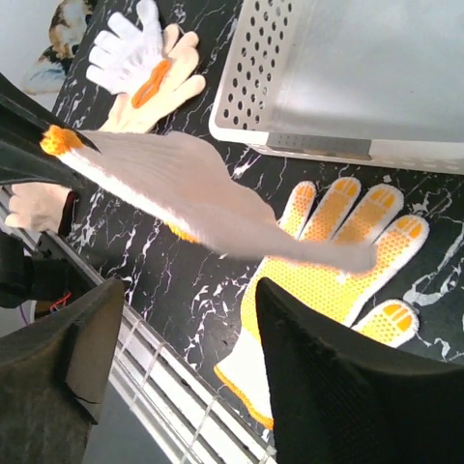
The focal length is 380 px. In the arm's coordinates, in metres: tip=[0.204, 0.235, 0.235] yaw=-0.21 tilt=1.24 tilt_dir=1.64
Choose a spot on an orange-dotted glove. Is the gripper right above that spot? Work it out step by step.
Orange-dotted glove: at (333, 294)
Spot straight below the gripper: (354, 315)
Offset right in the image ≈ -0.015 m
Offset up in the image ≈ 0.018 m
Image right, in the arm's axes = (cos(yaw), sin(yaw)) = (cos(-0.21), sin(-0.21)) = (0.978, -0.208)
Image up, in the arm's axes = (-sin(yaw), cos(yaw)) = (0.208, 0.978)
Move = offset right × image right + offset up × image up = -0.015 × (0.978, -0.208) + 0.018 × (0.208, 0.978) = (-0.011, 0.021) m
Goal = tip + move = (0.204, 0.235) + (-0.011, 0.021) = (0.193, 0.256) m
Distance to move = √((-0.011)² + 0.021²) = 0.024 m
Lined up (within 0.02 m)? 0.024 ≥ 0.02, so no
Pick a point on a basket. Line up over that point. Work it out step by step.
Basket: at (374, 82)
Spot straight below the gripper: (354, 315)
Offset right in the image ≈ 0.041 m
Offset up in the image ≈ 0.202 m
Image right, in the arm's axes = (cos(yaw), sin(yaw)) = (cos(-0.21), sin(-0.21)) = (0.978, -0.208)
Image up, in the arm's axes = (-sin(yaw), cos(yaw)) = (0.208, 0.978)
Move = offset right × image right + offset up × image up = 0.041 × (0.978, -0.208) + 0.202 × (0.208, 0.978) = (0.082, 0.189) m
Goal = tip + move = (0.204, 0.235) + (0.082, 0.189) = (0.286, 0.424) m
Distance to move = √(0.082² + 0.189²) = 0.206 m
Lined up before the move (within 0.02 m)? 0.206 ≥ 0.02, so no
